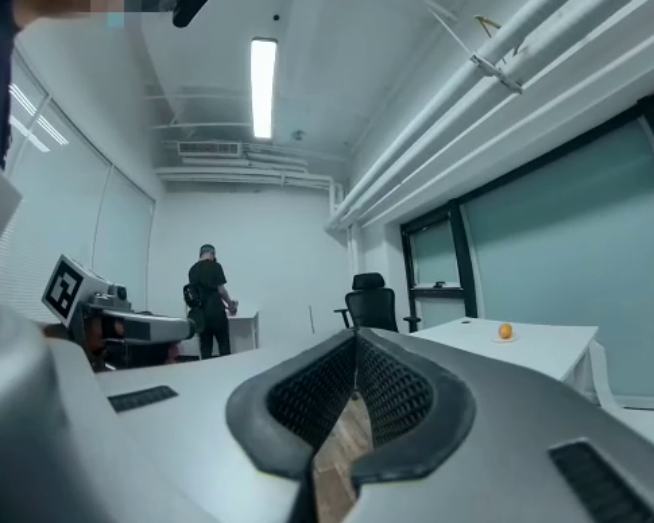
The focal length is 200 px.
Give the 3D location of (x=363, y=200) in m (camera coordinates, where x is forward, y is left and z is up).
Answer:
(2.283, -0.419, 0.718)

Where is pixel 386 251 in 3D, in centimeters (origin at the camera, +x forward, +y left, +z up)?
(254.1, -75.9, 12.0)

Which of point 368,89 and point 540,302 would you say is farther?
point 368,89

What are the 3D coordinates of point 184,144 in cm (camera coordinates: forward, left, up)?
(229.6, 204.1, 150.5)

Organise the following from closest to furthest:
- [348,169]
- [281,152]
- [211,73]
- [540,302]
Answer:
1. [540,302]
2. [211,73]
3. [281,152]
4. [348,169]

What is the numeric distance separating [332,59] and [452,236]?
7.538ft

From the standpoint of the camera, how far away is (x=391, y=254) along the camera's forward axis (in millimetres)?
2547

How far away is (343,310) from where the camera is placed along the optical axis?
107.90 inches

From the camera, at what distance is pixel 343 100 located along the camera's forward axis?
6.899 feet

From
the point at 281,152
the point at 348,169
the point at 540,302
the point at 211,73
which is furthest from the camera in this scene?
the point at 348,169

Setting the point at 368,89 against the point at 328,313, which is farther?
the point at 328,313

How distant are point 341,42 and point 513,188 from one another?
6.940 feet

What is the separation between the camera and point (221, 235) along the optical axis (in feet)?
10.184

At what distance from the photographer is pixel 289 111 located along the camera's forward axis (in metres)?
2.289

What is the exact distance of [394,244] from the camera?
2.566 metres

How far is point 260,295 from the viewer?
3171 millimetres

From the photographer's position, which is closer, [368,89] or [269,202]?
[368,89]

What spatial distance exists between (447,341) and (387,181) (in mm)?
1442

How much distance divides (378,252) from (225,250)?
2315 millimetres

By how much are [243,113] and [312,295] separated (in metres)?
2.884

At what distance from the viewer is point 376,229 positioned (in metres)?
2.757

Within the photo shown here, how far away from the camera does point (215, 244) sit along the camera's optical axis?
3.073m

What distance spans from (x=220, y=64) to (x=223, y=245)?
8.071 feet
